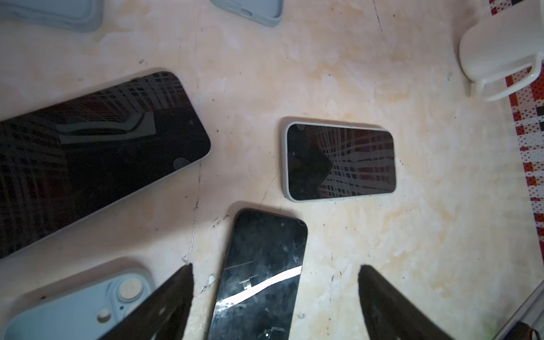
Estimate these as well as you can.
Operator: Does the camera see the point at x=335, y=301 at a greater distance than the point at x=210, y=239? (yes/no)
Robot: yes
Operator: Does the camera see the point at x=251, y=282 at a greater distance than the point at x=490, y=64? (yes/no)
Robot: no
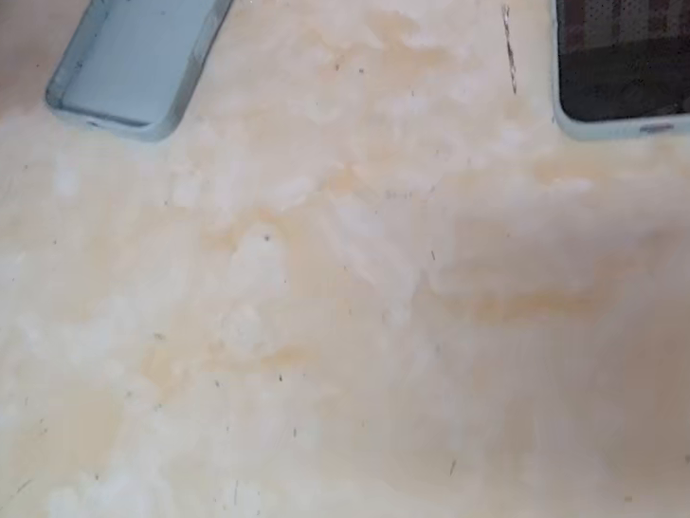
Operator: Does the camera see the point at x=634, y=3 at a greater distance than the point at x=31, y=13? (yes/no)
Robot: no
Operator: Does the camera see the point at x=137, y=454 at a greater distance than the point at x=180, y=4? (yes/no)
Robot: no
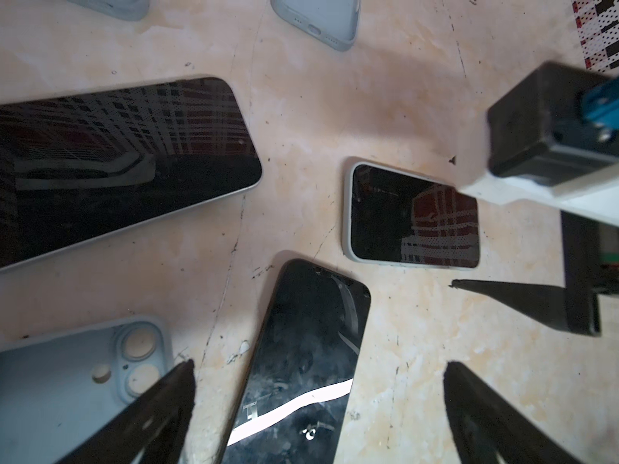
Operator: Does the camera see the point at x=488, y=222 at a greater distance than the point at x=320, y=113? (yes/no)
Robot: yes
Operator: Does the camera see the point at x=337, y=390 at a greater distance than the point at x=331, y=103? (yes/no)
Robot: no
